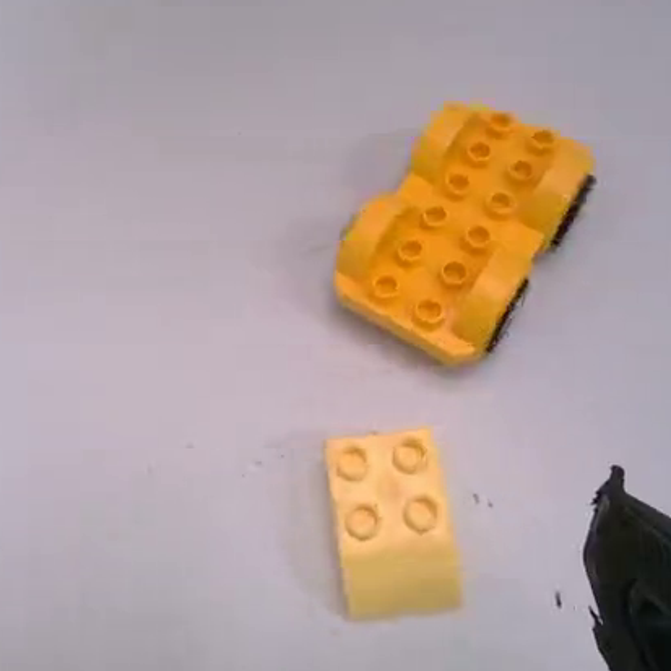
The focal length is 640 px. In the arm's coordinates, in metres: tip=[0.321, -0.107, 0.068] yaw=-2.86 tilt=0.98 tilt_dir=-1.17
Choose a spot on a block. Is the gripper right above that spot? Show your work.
Block: pixel (393, 528)
Going straight down, the gripper lands at: (341, 586)
Gap right in the picture ≈ 0.015 m
Gap up in the picture ≈ 0.013 m
Picture right, in the arm's axes = (cos(yaw), sin(yaw)) = (cos(-2.86), sin(-2.86)) = (-0.961, -0.278)
Picture up, in the arm's axes = (-sin(yaw), cos(yaw)) = (0.278, -0.961)
Move = gap right * picture right + gap up * picture up = 0.015 * (-0.961, -0.278) + 0.013 * (0.278, -0.961) = (-0.011, -0.017) m
New position = tip + move = (0.321, -0.107) + (-0.011, -0.017) = (0.310, -0.124) m
Distance to move = sqrt((-0.011)^2 + (-0.017)^2) = 0.02025 m
Lined up (within 0.02 m)? 0.02025 >= 0.02, so no
